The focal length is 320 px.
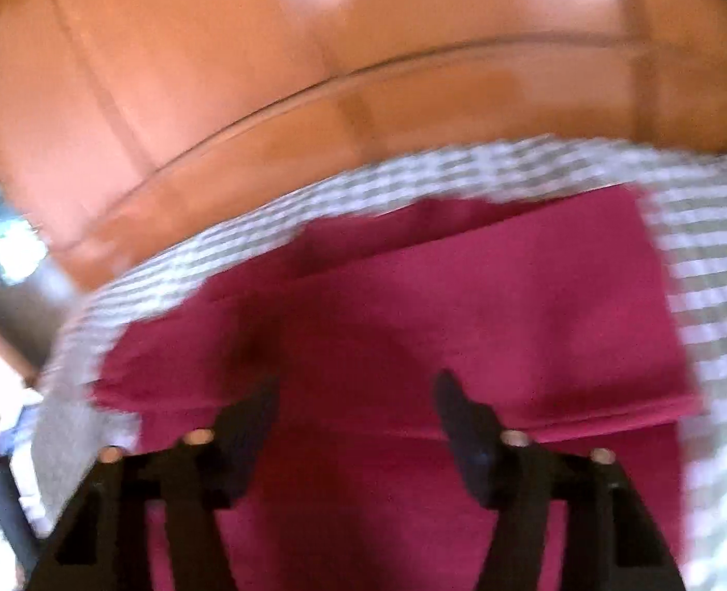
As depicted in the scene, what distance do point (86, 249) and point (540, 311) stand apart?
3.407 feet

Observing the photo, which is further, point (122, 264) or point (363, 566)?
point (122, 264)

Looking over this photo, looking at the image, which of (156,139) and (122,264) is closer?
(156,139)

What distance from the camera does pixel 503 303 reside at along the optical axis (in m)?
0.161

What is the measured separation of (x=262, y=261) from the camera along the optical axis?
0.297 metres

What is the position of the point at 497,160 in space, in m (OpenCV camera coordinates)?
(0.136, -0.135, 0.283)

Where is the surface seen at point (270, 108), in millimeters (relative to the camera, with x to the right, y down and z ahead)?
(-119, -244, 353)

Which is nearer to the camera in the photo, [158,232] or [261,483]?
[261,483]

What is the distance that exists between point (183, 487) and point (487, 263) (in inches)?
6.95

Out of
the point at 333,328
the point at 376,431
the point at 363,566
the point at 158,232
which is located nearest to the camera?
the point at 363,566

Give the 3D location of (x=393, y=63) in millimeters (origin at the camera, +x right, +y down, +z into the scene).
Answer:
(35, -259, 289)

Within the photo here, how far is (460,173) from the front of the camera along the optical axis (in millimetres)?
291

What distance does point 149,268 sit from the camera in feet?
1.641

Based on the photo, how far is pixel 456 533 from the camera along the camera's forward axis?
0.363 ft

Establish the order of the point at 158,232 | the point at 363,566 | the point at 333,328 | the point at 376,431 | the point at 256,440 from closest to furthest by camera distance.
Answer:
the point at 256,440
the point at 363,566
the point at 376,431
the point at 333,328
the point at 158,232

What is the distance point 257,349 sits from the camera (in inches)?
8.67

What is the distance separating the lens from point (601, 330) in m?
0.129

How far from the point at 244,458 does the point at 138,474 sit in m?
0.032

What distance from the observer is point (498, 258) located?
17.3 centimetres

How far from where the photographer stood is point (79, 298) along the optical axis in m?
0.760

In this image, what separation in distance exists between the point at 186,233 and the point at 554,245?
613mm

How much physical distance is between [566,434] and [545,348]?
0.149ft

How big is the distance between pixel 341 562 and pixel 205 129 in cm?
51.1
